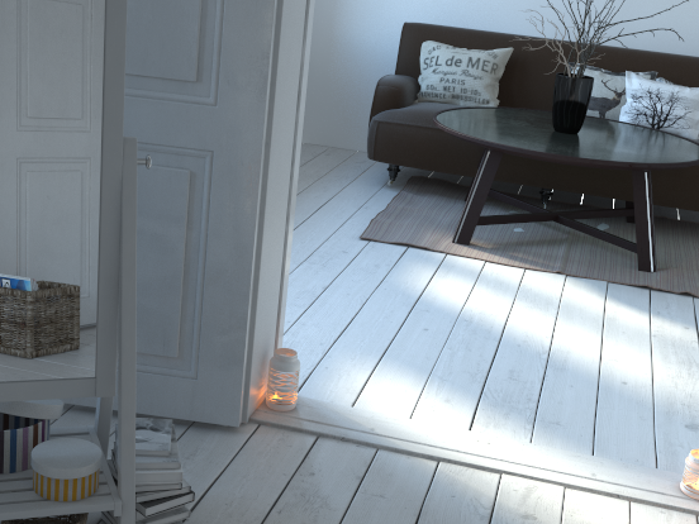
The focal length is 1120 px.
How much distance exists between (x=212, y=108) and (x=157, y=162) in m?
0.21

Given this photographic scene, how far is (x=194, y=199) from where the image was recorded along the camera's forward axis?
9.42 ft

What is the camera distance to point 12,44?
2126 millimetres

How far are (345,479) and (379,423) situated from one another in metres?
0.33

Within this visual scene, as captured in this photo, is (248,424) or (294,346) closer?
(248,424)

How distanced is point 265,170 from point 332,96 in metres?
4.09

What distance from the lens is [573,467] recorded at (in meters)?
3.04

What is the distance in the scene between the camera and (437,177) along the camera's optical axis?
6.47m

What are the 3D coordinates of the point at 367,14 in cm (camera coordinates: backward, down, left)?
(-674, -149, -11)

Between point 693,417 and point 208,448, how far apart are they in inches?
60.5

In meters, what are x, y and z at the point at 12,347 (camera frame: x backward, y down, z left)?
(-2.25, 0.17, 0.68)

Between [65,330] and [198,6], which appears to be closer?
[65,330]

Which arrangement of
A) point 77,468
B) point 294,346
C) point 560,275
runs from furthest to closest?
point 560,275
point 294,346
point 77,468

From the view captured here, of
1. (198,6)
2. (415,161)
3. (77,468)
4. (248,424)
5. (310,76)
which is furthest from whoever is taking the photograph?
(310,76)

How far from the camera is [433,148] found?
5.85 meters

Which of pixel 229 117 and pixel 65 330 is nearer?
pixel 65 330

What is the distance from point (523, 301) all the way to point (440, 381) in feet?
3.22

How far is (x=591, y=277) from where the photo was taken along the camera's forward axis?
15.8ft

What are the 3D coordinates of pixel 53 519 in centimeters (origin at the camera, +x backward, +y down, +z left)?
(-252, 58, 67)

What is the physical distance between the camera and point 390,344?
3848 mm

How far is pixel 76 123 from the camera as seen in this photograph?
7.23ft

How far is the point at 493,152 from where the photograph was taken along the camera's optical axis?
16.7 feet

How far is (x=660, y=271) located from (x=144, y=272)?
2815 millimetres
